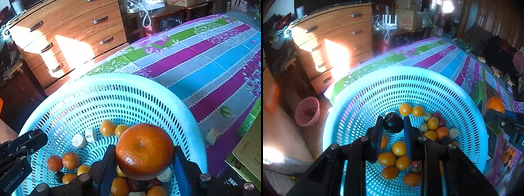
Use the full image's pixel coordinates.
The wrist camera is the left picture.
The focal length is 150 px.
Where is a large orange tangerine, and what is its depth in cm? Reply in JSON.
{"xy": [145, 148], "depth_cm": 10.2}
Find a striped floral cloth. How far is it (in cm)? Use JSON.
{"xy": [218, 58], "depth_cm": 47.3}
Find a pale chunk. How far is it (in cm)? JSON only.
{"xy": [212, 136], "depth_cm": 28.9}
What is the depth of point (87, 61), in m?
1.055
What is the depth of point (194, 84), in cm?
41.0
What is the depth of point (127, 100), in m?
0.316
